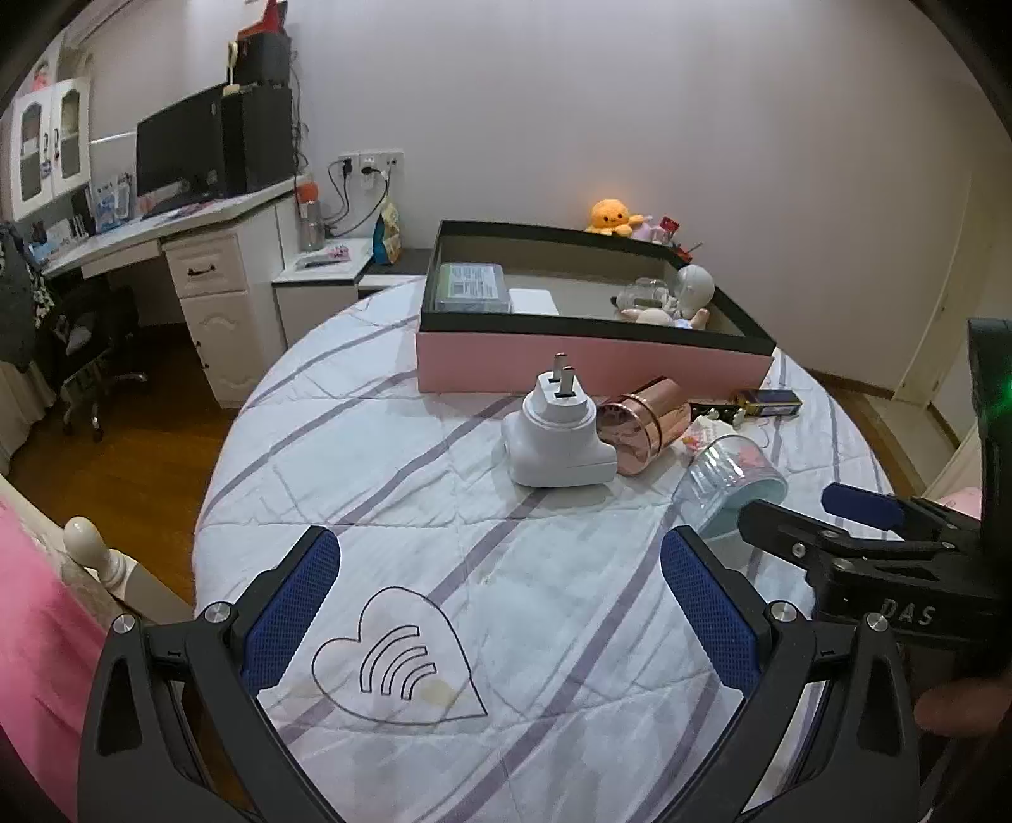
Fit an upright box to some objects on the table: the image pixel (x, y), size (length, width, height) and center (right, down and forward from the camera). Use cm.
- white plug adapter: [553, 440], [5.7, 3.7, 5.1], [2.8, 1.3, 20.0] cm

